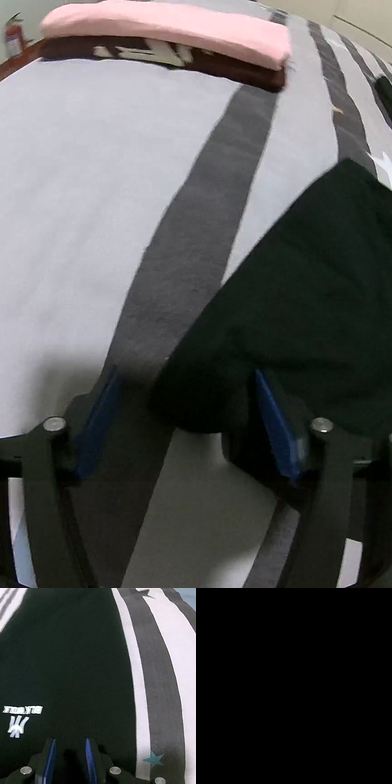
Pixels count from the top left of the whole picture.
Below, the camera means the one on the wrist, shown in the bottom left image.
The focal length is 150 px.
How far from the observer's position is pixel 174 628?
21.0 centimetres

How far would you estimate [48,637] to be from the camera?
0.23 metres

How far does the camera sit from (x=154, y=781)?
0.222 feet

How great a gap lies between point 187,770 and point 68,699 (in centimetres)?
15.8

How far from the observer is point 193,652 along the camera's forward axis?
7.08 inches

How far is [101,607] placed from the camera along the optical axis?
9.88 inches

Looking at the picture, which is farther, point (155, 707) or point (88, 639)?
point (88, 639)

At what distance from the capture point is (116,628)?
0.22m

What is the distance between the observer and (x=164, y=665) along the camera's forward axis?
0.18m

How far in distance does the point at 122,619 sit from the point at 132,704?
6.28 inches

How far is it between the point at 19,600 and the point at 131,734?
54.6cm

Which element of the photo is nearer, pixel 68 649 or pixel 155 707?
pixel 155 707

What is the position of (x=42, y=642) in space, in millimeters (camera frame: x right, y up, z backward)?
(-90, 74, -227)

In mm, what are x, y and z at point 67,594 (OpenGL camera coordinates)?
(-61, 219, -299)

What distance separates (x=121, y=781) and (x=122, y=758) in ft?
0.23

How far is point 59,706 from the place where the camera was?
0.17m
